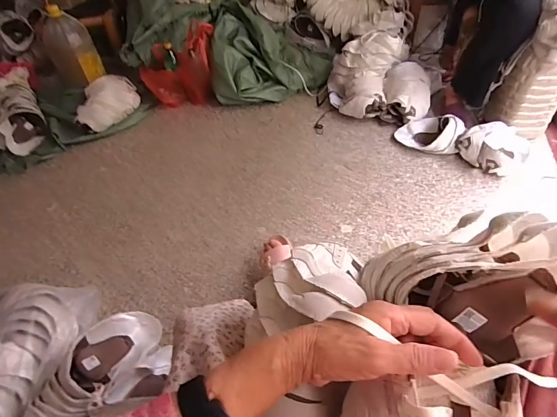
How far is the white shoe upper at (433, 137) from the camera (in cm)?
133.0
